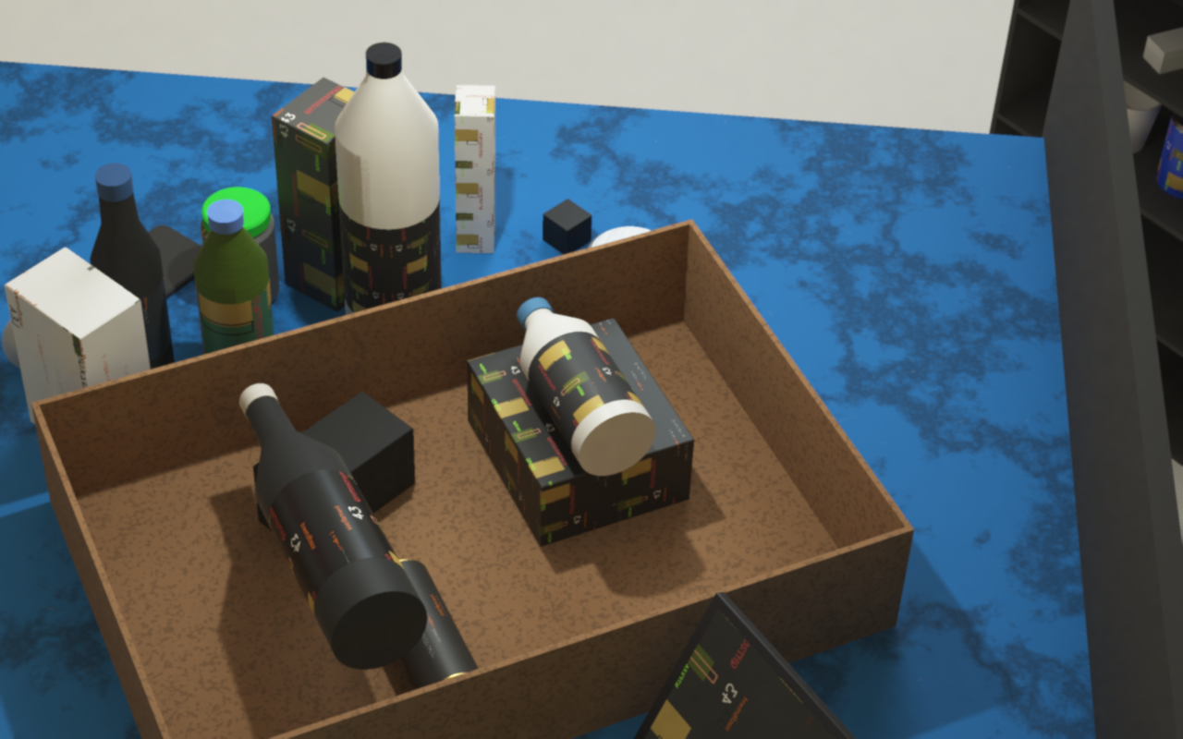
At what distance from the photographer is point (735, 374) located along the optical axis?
2127 millimetres

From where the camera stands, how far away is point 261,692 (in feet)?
6.21

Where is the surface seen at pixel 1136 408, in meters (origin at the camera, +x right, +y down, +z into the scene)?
(0.417, 0.030, 1.827)

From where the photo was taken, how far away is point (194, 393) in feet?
6.60

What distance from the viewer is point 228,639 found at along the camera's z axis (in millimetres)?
1928

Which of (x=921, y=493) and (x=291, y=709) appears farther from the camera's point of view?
(x=921, y=493)

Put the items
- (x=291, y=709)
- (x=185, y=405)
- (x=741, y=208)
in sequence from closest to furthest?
(x=291, y=709)
(x=185, y=405)
(x=741, y=208)

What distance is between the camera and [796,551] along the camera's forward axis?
201.3cm

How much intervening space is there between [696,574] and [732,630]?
0.832 feet

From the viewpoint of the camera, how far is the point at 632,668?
1.84m

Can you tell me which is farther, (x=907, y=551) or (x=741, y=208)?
(x=741, y=208)

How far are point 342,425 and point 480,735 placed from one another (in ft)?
1.06

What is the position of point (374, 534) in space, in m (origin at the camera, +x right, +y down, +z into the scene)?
(-0.165, 0.126, 1.819)

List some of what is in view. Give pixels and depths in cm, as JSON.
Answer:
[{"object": "bottle", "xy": [583, 391], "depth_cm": 194.0}, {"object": "block", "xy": [567, 227], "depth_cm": 225.2}]

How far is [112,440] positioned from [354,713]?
40.5 centimetres

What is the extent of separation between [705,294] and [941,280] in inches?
10.31

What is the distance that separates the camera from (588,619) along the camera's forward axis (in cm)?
195.5

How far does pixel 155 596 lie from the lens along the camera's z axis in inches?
77.10
